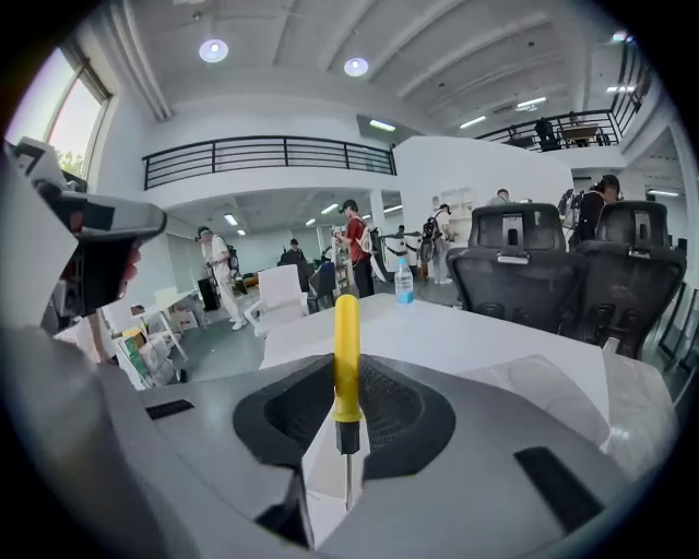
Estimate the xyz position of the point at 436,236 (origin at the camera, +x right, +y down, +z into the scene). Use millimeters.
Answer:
(1538, -734, 2720)

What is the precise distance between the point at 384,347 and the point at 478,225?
21.29 inches

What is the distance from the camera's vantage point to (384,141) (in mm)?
4185

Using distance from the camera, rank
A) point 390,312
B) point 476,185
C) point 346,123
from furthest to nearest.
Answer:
1. point 346,123
2. point 476,185
3. point 390,312

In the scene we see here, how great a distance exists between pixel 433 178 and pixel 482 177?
1.058m

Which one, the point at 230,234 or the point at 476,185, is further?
the point at 230,234

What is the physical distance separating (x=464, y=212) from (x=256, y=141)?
447.3 centimetres

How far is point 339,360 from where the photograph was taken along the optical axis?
0.101 meters

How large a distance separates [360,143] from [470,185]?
2921mm

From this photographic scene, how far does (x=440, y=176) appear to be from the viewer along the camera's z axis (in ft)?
9.580

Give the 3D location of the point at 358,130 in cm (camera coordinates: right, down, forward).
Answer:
(22.6, -393.2, 356.1)

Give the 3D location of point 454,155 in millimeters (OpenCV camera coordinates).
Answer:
(2096, -2445, 2542)

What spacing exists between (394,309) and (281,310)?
4.300 feet

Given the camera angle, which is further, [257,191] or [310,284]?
[257,191]

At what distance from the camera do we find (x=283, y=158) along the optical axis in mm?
2939

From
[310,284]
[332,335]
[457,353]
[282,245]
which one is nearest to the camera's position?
[457,353]

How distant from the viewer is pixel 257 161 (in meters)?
2.714

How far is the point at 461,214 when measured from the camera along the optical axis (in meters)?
2.798

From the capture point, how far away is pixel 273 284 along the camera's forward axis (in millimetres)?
1638

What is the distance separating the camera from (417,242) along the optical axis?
138.28 inches

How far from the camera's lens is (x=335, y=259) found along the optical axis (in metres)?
2.464

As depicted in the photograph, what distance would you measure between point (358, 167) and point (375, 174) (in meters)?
0.453
